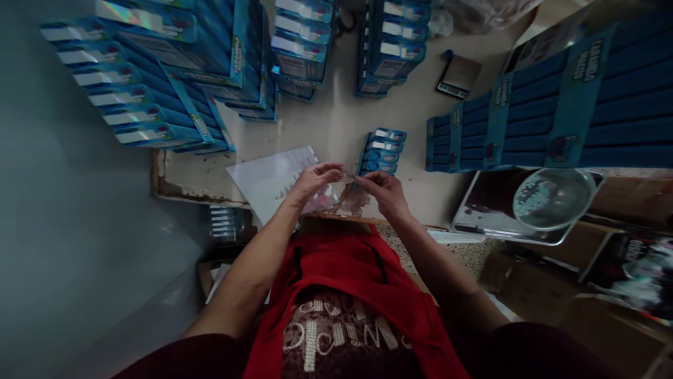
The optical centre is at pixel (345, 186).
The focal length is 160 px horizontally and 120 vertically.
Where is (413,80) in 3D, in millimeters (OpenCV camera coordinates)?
(194, -401, 468)

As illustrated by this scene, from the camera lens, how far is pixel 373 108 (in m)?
0.48

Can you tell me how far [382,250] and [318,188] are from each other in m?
0.41

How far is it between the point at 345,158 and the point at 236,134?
1.032 feet

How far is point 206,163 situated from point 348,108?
454 mm

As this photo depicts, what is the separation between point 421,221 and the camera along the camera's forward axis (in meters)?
0.61

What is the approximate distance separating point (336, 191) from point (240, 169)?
0.973 ft

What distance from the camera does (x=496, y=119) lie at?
313mm

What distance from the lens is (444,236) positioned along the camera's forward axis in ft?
4.22

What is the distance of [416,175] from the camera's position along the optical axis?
557mm

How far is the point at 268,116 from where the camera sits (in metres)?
0.40

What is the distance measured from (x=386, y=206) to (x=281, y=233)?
220 mm

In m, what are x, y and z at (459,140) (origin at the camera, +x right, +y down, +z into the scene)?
(0.284, -0.153, 0.408)

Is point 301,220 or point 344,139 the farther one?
point 301,220

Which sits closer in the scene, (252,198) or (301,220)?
(252,198)

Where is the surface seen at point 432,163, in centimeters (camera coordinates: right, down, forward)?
(27.8, -10.0, 52.3)

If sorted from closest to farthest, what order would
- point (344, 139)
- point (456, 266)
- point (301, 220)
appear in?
point (456, 266), point (344, 139), point (301, 220)

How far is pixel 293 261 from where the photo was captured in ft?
1.50

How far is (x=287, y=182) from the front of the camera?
49.7cm

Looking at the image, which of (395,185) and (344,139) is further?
(344,139)

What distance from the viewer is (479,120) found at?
0.36 metres

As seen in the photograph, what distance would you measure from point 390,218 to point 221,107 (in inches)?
21.69

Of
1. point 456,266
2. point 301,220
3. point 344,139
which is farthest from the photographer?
point 301,220
